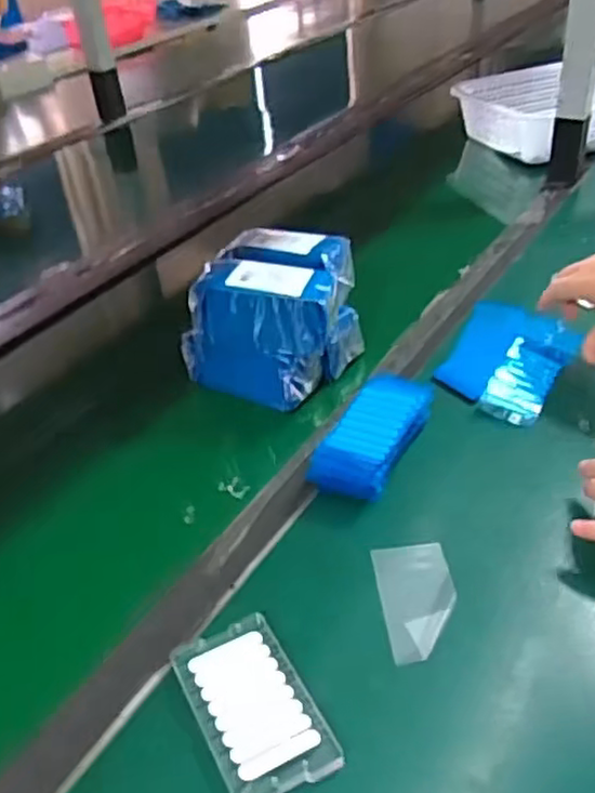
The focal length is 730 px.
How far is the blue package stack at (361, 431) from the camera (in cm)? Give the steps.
Endpoints: (406, 379), (332, 495)
Real size: about 12.1 cm
Apparent size = sqrt((406 - 332)^2 + (495 - 379)^2) = 138 px
Distance = focal length * real size / apparent size = 730 * 12.1 / 138 = 64.0 cm
